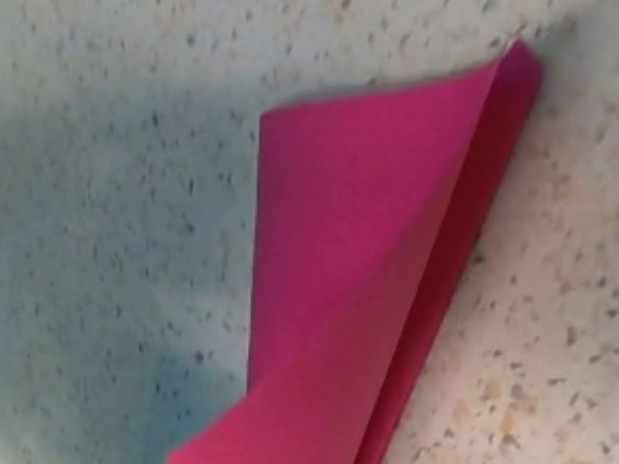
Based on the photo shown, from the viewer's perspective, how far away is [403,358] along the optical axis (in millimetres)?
170

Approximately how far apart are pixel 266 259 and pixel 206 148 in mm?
44

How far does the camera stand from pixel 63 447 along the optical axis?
11.44 inches

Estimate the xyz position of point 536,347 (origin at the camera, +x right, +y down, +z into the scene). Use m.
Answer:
(0.043, 0.022, 0.155)

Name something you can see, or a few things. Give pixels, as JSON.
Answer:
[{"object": "paper", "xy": [363, 291]}]

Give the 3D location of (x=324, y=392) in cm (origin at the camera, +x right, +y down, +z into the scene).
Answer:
(0.3, 3.1, 15.8)

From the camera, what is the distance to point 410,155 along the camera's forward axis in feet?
0.583

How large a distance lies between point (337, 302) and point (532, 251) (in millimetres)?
50

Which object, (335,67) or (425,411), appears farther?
(335,67)

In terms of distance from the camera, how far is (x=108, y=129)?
28.2 cm

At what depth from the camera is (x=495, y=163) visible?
162 mm

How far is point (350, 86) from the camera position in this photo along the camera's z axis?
19.9 cm

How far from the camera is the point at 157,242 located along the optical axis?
255 mm

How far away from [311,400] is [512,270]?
0.151 ft

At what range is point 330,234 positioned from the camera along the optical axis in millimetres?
195

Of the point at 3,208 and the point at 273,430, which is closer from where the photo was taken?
the point at 273,430

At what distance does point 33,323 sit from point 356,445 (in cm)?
18.5

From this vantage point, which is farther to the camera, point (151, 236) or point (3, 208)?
point (3, 208)
